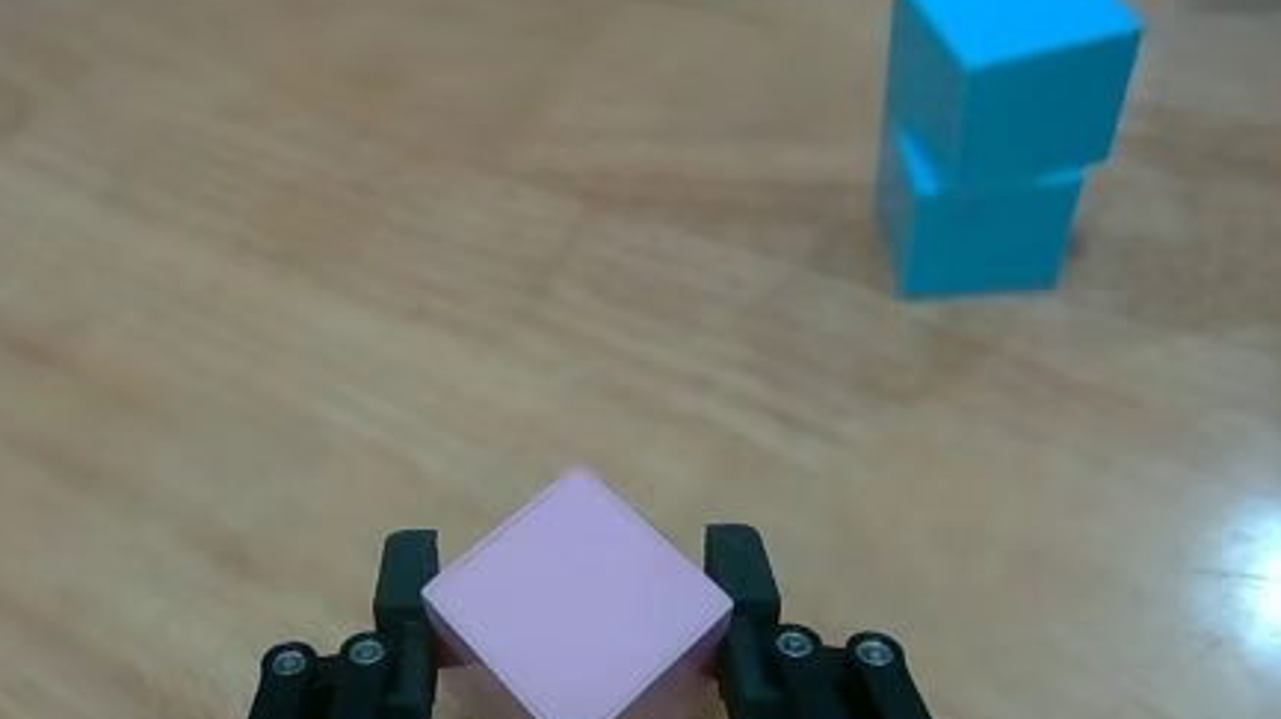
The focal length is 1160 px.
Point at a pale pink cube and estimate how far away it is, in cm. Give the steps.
Pixel: (578, 619)
Endpoints: (481, 715), (684, 557)
Size in pixels = √((684 − 481)² + (715 − 557)²) = 257 px
Real size ≈ 3.6 cm
Distance from the camera = focal length × real size ÷ size in pixels = 1160 × 3.6 ÷ 257 = 16.2 cm
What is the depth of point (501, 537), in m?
0.16
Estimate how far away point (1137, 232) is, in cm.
23.4
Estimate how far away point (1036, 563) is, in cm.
19.1
